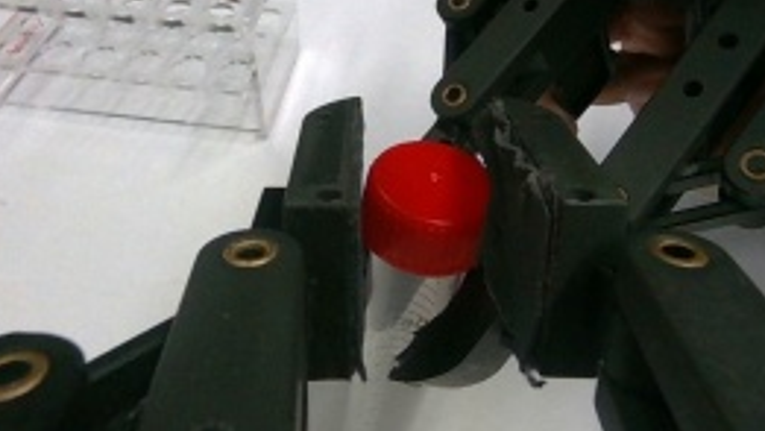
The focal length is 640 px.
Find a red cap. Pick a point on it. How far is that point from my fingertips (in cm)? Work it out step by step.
Where the fingertips would meet: at (420, 175), depth ≈ 11.4 cm
Red cap: at (429, 186), depth ≈ 9.0 cm
Ahead = object depth - fingertip depth = 9.0 - 11.4 = -2.4 cm
Right of the fingertips ≈ -0.1 cm
Down from the fingertips ≈ 0.0 cm
Distance = sqrt(ahead^2 + right^2 + down^2) = sqrt((-2.4)^2 + (-0.1)^2 + 0.0^2) = 2.4 cm
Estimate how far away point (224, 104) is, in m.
0.342
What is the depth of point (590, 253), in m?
0.074
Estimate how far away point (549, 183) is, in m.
0.076
